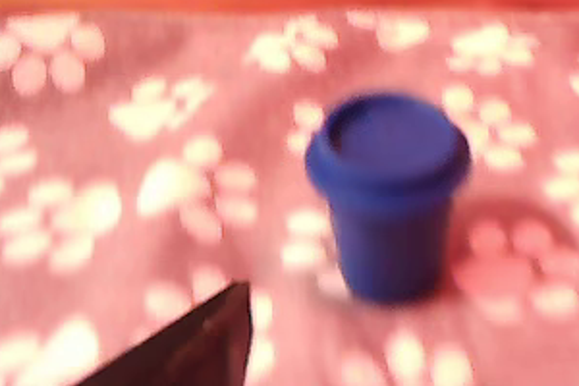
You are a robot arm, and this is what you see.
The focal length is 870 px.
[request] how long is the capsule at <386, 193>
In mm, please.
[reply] Approximately 48 millimeters
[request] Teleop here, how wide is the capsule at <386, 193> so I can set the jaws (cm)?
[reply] Approximately 3 centimeters
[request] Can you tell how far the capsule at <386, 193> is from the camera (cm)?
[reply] Approximately 18 centimeters
